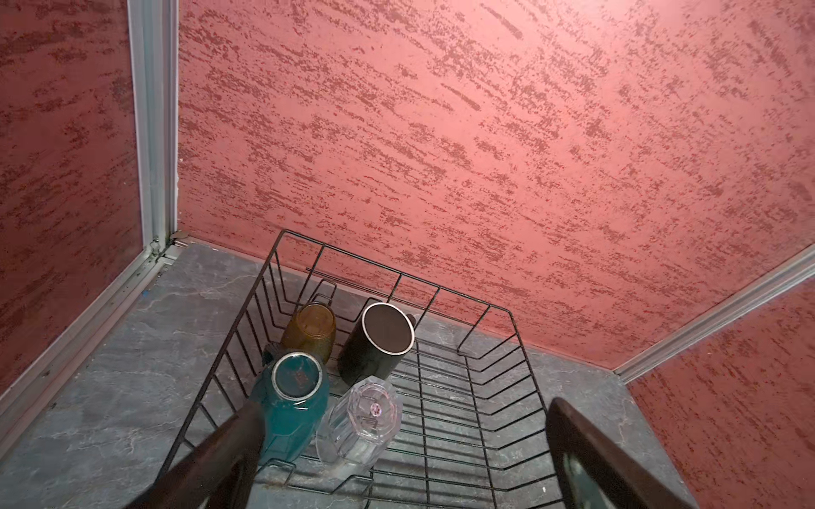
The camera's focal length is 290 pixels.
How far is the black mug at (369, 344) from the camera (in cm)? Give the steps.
Actual size ≈ 7.3 cm
Edges: (350, 333), (399, 361)
Size in pixels = √((399 - 350)² + (361 - 333)²) = 56 px
Distance = focal length × actual size / size in pixels = 290 × 7.3 / 56 = 37.8 cm
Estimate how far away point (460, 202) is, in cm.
49.3
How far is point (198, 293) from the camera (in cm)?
43.3
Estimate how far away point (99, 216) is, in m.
0.363
